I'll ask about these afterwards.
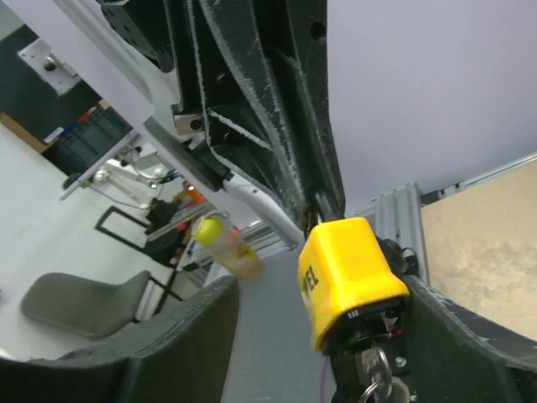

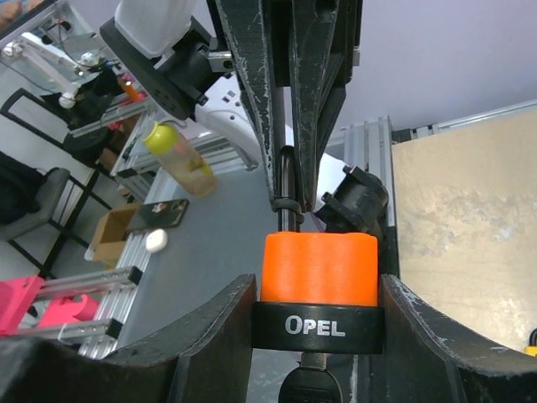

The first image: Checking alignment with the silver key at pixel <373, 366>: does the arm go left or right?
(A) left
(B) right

(B)

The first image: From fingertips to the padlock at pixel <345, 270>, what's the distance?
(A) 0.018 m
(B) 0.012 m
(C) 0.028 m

(C)

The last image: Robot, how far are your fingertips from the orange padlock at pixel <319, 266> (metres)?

0.017 m.

